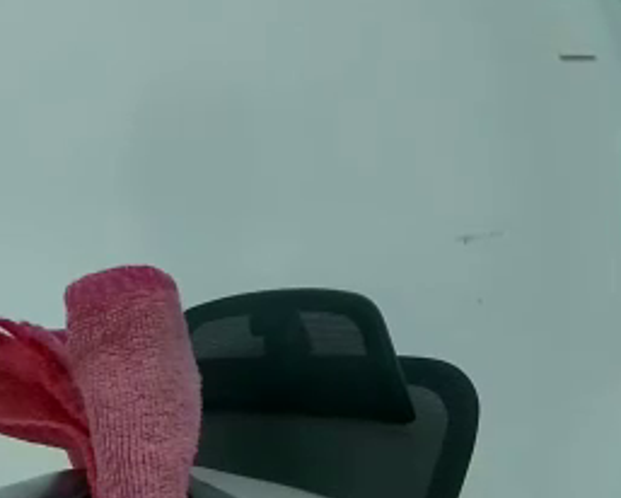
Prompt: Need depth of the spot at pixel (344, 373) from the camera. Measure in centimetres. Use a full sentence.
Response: Along the camera's viewing axis, the spot at pixel (344, 373) is 47.1 cm out.

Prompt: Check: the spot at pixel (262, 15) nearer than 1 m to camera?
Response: Yes.

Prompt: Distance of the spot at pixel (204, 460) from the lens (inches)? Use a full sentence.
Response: The distance between the lens and the spot at pixel (204, 460) is 20.6 in.

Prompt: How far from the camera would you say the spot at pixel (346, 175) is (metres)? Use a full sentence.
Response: Seen from the camera, the spot at pixel (346, 175) lies at a depth of 0.629 m.

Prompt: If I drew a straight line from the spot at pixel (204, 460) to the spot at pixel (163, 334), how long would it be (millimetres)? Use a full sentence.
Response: The segment joining the spot at pixel (204, 460) and the spot at pixel (163, 334) has a length of 558 mm.

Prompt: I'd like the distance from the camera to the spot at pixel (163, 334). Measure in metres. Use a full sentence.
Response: The depth of the spot at pixel (163, 334) is 0.082 m.

